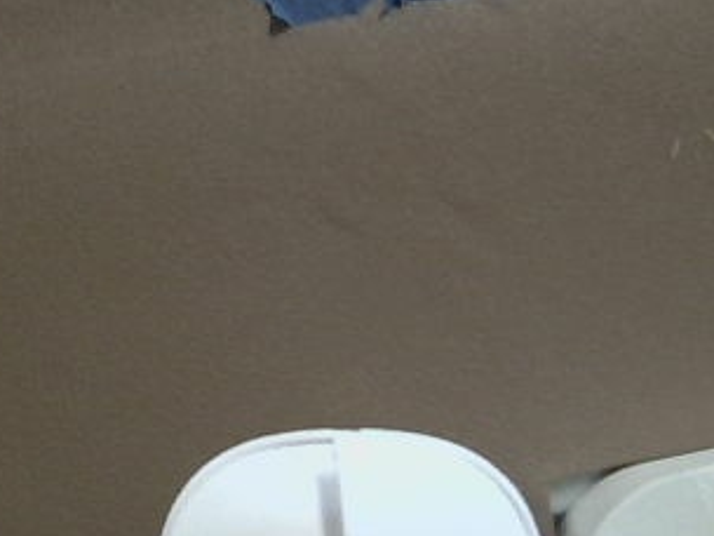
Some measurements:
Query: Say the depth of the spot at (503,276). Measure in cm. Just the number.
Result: 17.0
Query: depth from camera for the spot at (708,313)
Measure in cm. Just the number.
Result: 17.3
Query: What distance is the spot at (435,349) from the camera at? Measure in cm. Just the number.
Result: 16.8
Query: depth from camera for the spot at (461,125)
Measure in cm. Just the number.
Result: 17.0
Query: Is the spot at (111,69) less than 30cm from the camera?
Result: yes
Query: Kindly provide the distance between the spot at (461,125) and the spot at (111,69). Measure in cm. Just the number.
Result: 5.5
